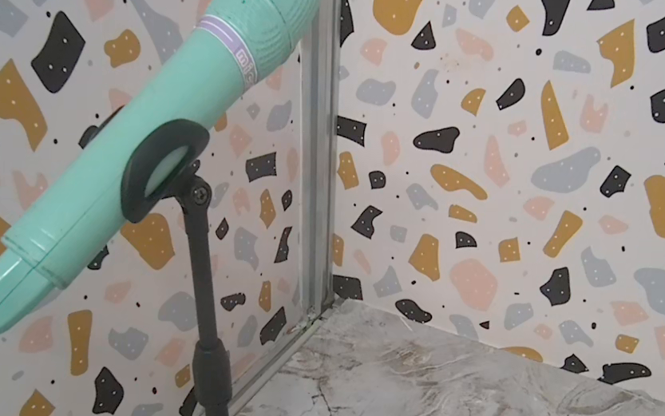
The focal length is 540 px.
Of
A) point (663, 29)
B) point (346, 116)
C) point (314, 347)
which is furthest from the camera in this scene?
point (346, 116)

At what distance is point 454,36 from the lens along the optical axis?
548mm

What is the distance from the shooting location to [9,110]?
349mm

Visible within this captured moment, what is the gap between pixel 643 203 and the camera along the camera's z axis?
0.507 meters

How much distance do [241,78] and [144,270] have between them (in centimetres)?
23.3

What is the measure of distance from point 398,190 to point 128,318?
0.320m

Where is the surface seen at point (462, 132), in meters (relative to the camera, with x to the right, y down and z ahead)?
(0.134, -0.066, 0.569)

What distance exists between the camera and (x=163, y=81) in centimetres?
26.8

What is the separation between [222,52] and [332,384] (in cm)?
34.8

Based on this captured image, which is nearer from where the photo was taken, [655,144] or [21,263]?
[21,263]

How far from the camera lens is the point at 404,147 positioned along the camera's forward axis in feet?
1.979

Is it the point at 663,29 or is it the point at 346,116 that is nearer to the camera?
the point at 663,29

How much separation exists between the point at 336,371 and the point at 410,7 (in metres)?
0.345

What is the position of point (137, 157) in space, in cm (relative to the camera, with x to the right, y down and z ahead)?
(-8.6, -1.8, 24.8)

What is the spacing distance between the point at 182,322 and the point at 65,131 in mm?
195

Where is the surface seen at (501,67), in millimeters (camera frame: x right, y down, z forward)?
(161, -118, 535)

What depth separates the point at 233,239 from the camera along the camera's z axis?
1.801 ft

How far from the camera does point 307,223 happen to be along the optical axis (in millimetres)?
657

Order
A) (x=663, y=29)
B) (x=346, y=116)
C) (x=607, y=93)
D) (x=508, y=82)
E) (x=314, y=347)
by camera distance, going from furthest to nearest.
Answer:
(x=346, y=116) > (x=314, y=347) > (x=508, y=82) > (x=607, y=93) > (x=663, y=29)

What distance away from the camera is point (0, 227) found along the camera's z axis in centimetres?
34.9

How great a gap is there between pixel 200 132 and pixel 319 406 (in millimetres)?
317

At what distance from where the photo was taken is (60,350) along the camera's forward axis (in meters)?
0.393

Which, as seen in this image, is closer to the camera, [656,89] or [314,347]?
[656,89]
